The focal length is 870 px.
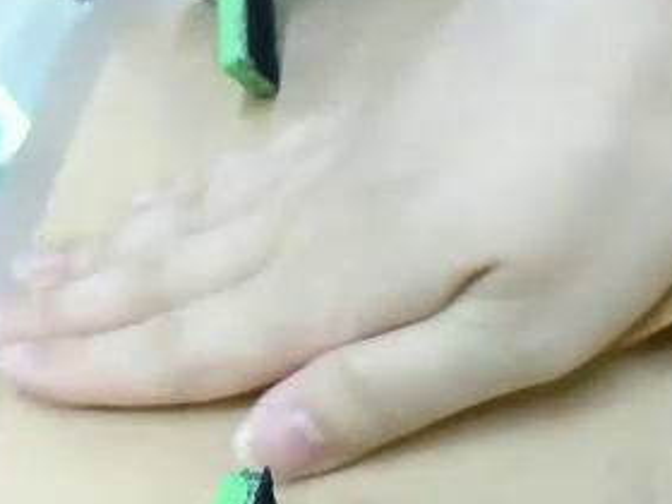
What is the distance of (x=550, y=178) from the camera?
16.2 centimetres

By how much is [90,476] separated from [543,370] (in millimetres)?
115

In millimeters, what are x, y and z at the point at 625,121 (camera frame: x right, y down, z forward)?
(55, -25, 159)

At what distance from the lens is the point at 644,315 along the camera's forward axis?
0.179 m

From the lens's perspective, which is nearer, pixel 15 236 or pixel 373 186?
pixel 373 186

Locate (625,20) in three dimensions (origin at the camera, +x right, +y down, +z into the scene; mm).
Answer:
(55, -45, 158)

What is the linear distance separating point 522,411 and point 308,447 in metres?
0.047

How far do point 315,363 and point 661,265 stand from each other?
0.247 ft

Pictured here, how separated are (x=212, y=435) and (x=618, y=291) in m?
0.101

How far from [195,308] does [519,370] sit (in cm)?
7.7

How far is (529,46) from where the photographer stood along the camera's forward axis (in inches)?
6.57

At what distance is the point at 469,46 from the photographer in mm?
176

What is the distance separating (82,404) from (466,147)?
0.122 metres

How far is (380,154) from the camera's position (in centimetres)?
18.4

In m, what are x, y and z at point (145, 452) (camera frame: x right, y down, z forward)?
(-0.048, 0.049, 0.209)

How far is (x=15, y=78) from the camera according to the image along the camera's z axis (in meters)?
0.510

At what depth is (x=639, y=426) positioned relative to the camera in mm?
173

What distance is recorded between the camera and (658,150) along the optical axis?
16.0 cm

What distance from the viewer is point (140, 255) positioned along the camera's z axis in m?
0.224
